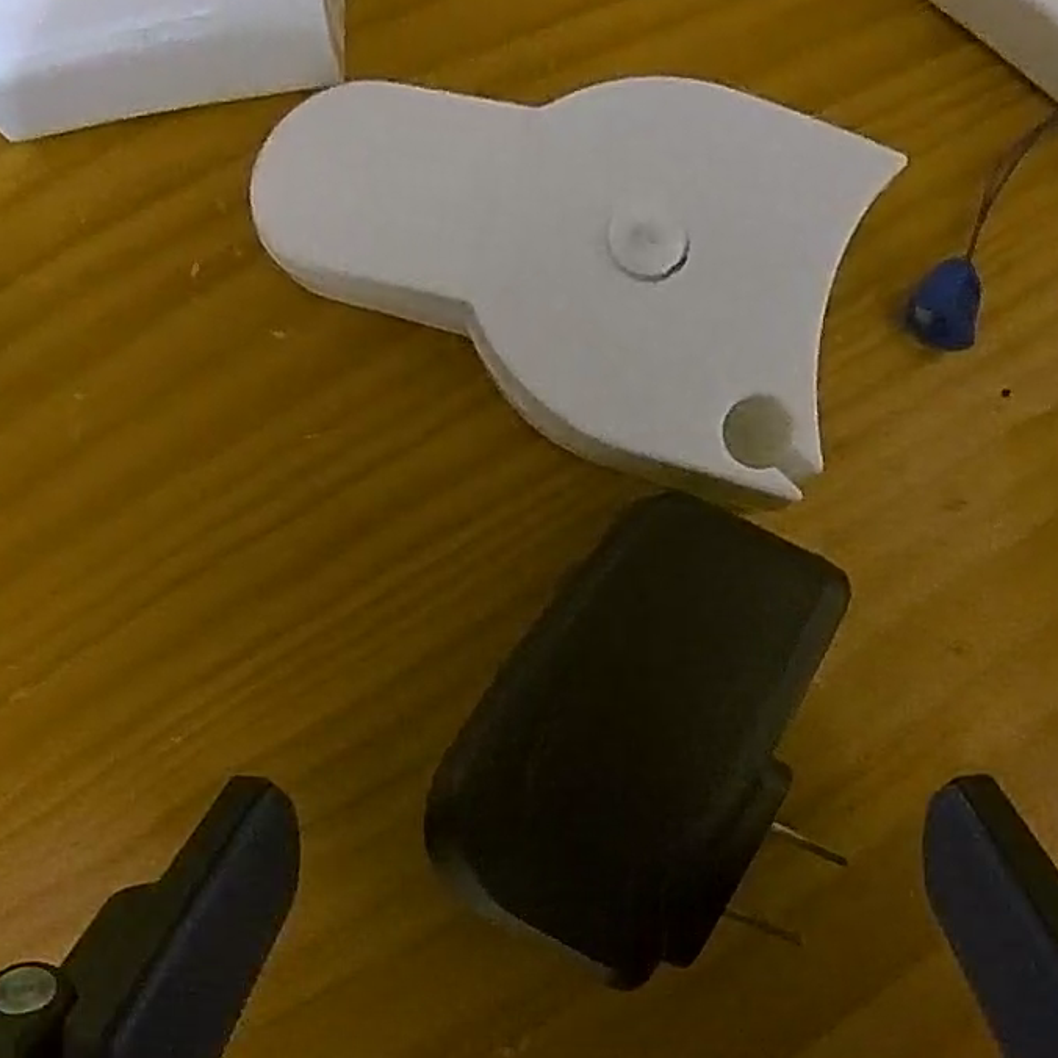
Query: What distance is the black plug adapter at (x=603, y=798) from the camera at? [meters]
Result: 0.109 m
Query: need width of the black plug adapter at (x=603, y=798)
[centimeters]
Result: 3.7 cm
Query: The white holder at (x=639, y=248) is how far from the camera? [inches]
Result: 4.6 in
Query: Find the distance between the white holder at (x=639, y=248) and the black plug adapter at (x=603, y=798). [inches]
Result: 2.6 in
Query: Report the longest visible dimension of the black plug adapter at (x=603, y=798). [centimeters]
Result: 5.5 cm
